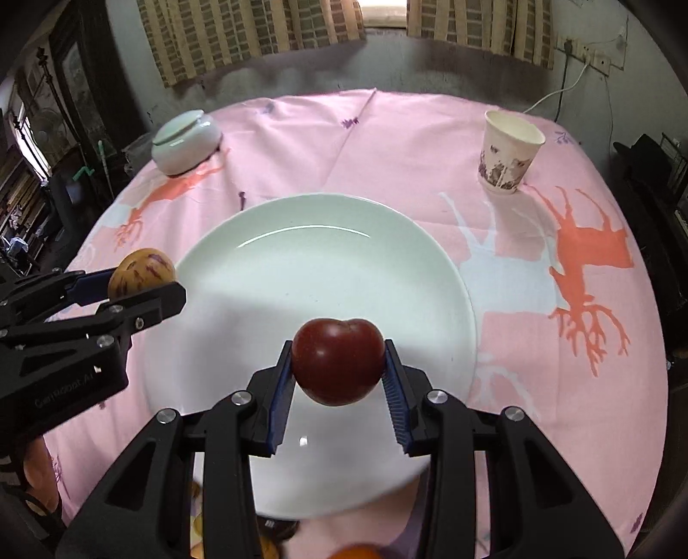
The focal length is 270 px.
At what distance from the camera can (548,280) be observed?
184mm

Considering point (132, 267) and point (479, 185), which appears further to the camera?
point (479, 185)

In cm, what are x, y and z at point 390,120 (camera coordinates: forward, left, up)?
(35.8, -7.9, 25.4)

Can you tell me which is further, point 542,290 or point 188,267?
point 188,267

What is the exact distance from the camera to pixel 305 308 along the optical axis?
8.13 inches

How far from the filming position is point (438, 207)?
25.2 centimetres

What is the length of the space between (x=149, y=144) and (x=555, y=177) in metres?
1.238

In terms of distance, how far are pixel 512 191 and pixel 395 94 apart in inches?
12.84

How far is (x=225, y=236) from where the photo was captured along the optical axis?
0.760ft

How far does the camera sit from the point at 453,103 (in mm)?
375

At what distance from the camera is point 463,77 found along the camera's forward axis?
0.640 m

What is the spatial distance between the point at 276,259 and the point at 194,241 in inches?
4.87

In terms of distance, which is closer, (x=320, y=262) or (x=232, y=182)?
(x=320, y=262)

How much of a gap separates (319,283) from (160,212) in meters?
0.302

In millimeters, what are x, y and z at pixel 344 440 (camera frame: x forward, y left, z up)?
(151, -2, -105)

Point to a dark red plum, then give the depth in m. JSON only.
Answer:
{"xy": [339, 361], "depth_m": 0.098}

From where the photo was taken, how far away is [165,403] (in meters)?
0.156

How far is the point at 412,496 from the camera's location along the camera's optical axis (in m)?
0.128
